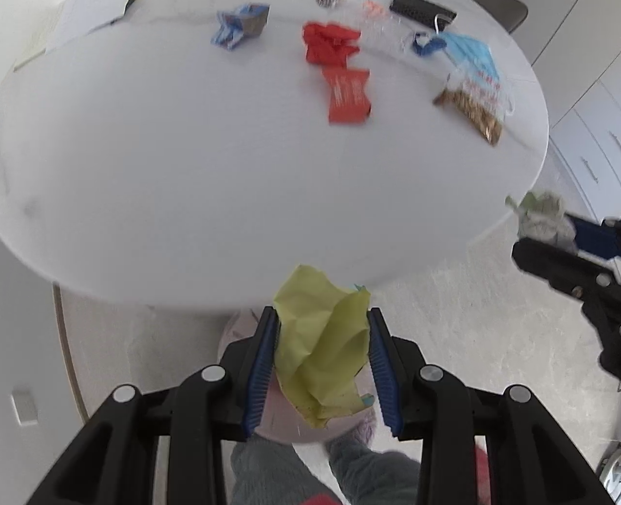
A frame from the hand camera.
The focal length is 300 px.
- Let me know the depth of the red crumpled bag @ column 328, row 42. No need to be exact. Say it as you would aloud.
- two hundred ninety-nine millimetres
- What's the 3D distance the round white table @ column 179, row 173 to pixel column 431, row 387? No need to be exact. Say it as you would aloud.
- two hundred seventy millimetres
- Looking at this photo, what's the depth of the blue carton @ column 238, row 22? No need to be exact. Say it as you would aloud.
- three hundred six millimetres
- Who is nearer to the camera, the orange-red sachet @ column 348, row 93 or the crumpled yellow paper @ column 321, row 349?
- the crumpled yellow paper
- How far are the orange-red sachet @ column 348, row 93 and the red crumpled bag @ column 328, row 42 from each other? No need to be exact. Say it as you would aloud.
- eighty-nine millimetres
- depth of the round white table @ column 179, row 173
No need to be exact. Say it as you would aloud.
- two hundred sixty millimetres
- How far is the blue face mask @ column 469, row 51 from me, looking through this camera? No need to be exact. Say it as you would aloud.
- three hundred fifty-two millimetres
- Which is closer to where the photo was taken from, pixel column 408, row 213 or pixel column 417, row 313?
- pixel column 408, row 213
